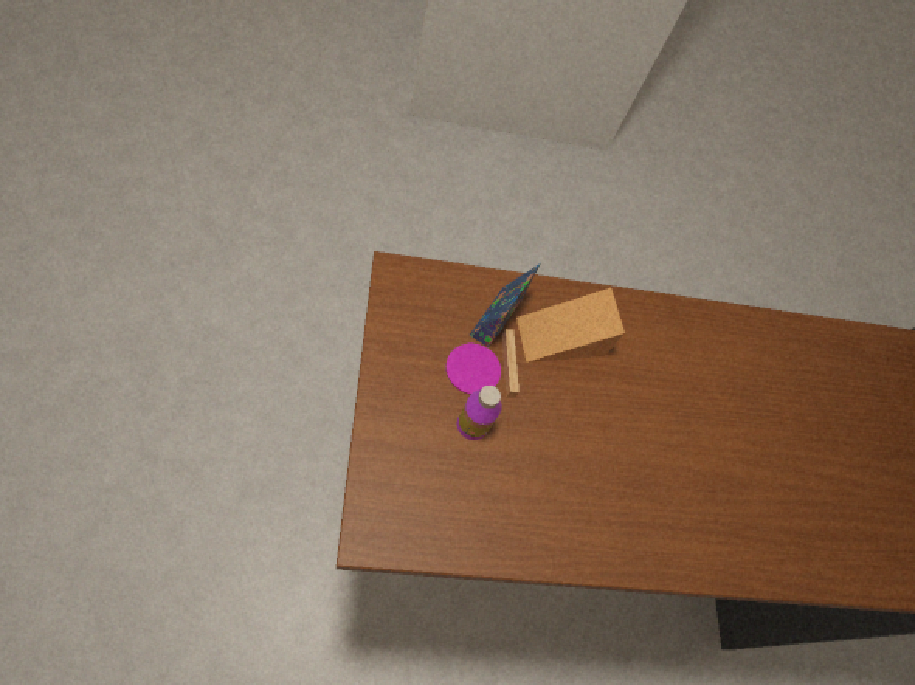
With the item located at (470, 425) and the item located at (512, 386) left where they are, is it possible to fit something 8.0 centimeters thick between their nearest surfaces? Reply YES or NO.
NO

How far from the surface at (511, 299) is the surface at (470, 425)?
approximately 21.2 centimeters

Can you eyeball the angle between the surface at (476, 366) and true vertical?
approximately 90°

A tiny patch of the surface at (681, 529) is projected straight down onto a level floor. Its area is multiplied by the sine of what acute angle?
approximately 90°

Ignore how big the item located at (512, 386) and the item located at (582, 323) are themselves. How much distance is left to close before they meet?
approximately 1.8 centimeters

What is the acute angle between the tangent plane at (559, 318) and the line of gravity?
approximately 59°

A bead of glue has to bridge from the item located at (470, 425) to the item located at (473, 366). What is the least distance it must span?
approximately 2.6 centimeters

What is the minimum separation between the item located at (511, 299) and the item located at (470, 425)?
approximately 11.7 centimeters

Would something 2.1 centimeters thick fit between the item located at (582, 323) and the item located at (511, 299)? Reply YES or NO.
NO

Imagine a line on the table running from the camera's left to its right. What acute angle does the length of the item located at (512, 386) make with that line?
approximately 88°

